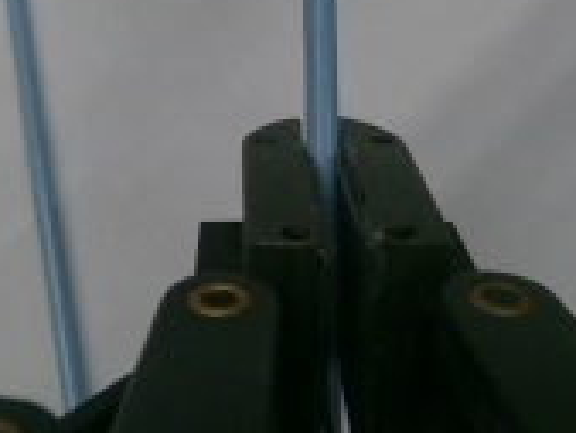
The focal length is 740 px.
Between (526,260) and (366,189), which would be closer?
(366,189)

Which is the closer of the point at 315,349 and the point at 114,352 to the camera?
the point at 315,349

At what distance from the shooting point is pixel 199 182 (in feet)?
0.525

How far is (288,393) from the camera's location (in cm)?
8.3

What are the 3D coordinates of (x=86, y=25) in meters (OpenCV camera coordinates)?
(-0.049, -0.046, 0.173)

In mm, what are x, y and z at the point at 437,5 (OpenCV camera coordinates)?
(34, -49, 168)

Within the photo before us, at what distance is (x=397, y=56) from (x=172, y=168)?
0.056 m

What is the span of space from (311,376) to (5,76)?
12.3 centimetres

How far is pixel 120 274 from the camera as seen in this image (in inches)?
6.13

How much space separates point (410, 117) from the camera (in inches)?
6.34

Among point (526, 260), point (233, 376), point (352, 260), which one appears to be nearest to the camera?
point (233, 376)

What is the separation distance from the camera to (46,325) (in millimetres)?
154

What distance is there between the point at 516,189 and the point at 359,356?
3.33 inches

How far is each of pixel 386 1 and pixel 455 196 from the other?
4.9cm

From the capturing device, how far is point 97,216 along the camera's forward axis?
0.160 metres

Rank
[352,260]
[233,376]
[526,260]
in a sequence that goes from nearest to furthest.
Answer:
[233,376], [352,260], [526,260]

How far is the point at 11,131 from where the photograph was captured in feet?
0.546

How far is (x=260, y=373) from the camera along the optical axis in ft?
0.214

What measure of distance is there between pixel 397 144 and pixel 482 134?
0.065 metres

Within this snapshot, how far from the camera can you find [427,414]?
83 millimetres

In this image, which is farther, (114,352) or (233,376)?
(114,352)

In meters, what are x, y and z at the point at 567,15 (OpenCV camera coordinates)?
(0.062, -0.045, 0.165)

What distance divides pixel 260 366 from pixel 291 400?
0.73 inches
